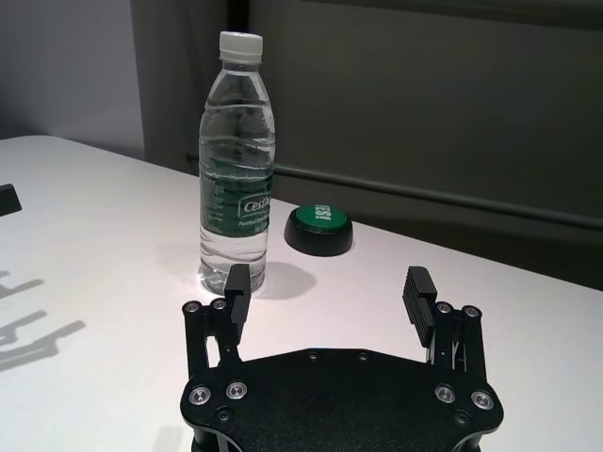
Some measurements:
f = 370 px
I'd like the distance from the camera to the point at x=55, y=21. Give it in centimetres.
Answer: Around 58.7 cm.
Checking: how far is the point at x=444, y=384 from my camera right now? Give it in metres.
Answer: Around 0.103 m.
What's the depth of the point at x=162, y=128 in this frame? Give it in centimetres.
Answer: Around 70.2 cm.
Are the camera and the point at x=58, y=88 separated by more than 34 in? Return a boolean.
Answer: False
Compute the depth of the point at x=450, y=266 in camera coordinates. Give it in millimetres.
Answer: Around 434 mm.
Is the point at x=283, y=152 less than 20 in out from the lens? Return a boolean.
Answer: False
